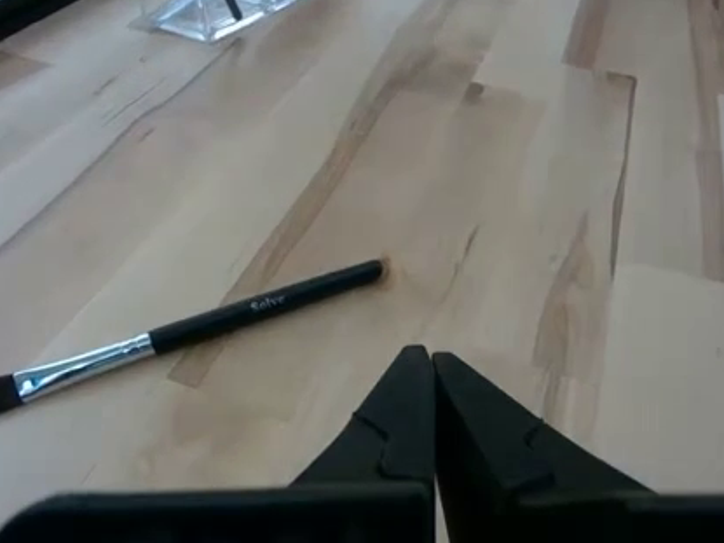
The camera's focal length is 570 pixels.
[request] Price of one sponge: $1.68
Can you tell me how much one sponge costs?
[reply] $1.68
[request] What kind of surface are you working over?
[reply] I'm over a light wooden surface with visible grain and darker streaks.
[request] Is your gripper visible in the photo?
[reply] Yes, your question is right: my dark gripper fingers show at the bottom.
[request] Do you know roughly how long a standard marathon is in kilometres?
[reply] About 42 kilometres
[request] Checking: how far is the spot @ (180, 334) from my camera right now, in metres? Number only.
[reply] 0.189
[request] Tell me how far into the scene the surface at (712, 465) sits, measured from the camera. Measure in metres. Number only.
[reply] 0.160
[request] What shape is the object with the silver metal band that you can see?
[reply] It is long, thin and straight, like a rod.
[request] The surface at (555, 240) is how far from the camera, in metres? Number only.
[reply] 0.225
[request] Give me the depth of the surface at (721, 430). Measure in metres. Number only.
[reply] 0.168
